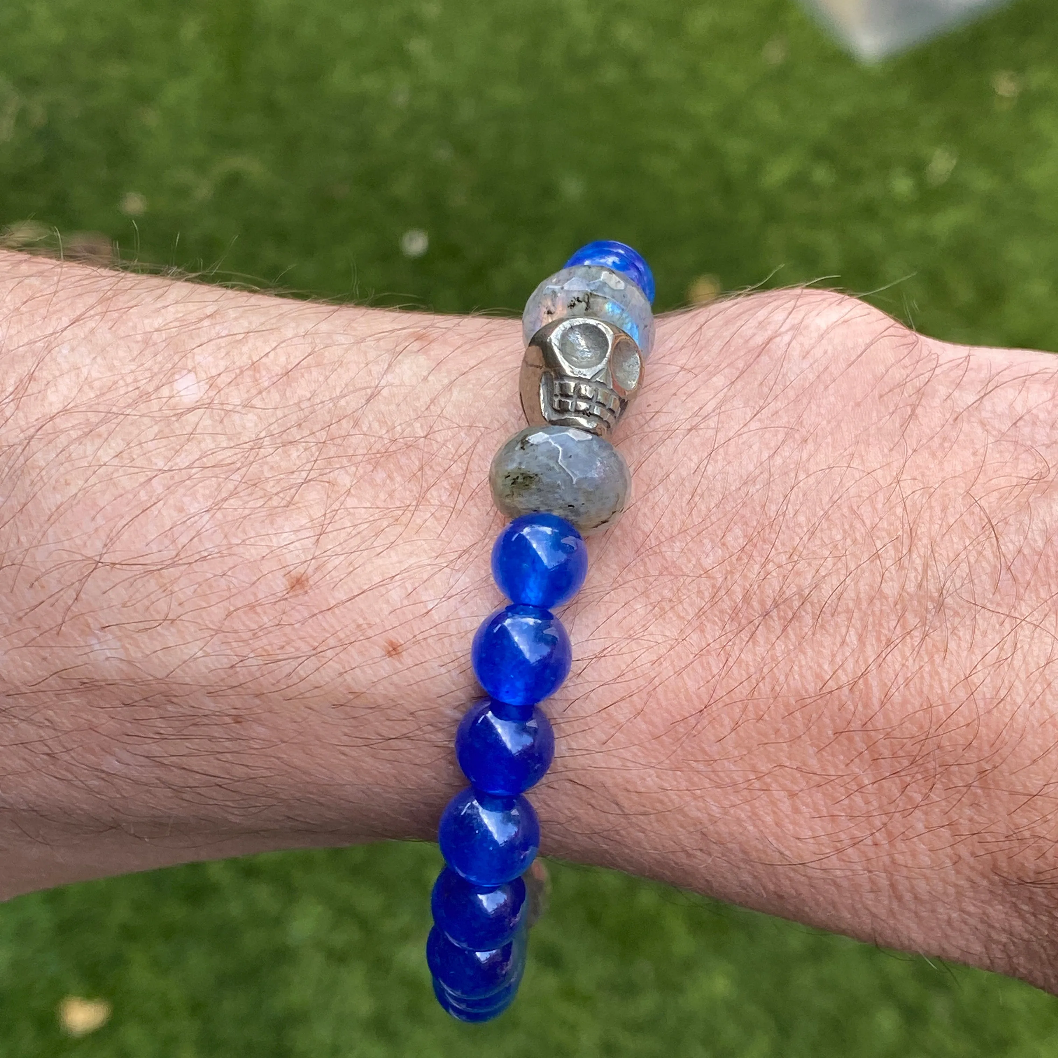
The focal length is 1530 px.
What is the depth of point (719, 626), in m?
0.154
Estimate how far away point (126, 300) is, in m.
0.168
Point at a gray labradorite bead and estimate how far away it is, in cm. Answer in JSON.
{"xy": [561, 476], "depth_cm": 14.7}
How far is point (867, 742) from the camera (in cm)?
15.2
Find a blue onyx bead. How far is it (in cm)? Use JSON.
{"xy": [488, 837], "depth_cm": 14.7}
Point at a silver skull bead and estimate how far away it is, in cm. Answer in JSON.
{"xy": [580, 375], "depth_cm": 15.1}
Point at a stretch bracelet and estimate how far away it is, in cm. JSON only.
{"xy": [527, 633], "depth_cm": 14.6}
